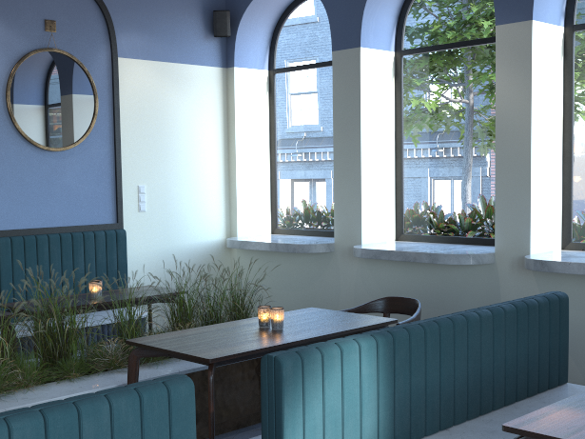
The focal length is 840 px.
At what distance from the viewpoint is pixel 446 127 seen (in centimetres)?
725

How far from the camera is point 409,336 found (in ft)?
11.8

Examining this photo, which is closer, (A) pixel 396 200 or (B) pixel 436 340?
(B) pixel 436 340

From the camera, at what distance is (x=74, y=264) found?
7157 mm

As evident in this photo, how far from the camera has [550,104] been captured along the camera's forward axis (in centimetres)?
634

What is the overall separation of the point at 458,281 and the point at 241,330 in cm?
255

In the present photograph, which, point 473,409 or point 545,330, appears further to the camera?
point 545,330

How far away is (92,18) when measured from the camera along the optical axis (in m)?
7.32

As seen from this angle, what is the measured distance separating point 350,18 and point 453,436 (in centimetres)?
447

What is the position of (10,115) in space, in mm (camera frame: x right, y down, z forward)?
(-2273, -837, 6767)

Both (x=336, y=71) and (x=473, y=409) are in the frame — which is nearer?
(x=473, y=409)

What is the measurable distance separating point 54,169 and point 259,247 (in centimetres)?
196

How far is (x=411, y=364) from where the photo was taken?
11.8ft

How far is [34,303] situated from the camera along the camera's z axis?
4.87m

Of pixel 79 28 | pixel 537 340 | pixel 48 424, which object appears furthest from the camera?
pixel 79 28

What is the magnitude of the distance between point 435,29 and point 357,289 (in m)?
2.32

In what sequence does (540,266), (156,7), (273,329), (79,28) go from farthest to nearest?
1. (156,7)
2. (79,28)
3. (540,266)
4. (273,329)

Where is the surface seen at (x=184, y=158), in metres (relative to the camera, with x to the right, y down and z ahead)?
(-1.04, -0.58, 8.08)

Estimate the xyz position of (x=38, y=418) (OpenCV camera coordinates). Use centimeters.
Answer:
(-72, 56, 236)

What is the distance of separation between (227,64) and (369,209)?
222 cm

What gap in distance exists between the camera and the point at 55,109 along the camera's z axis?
7.07 metres

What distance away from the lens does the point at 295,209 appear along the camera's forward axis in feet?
28.1

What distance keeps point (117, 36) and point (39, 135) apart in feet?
3.95
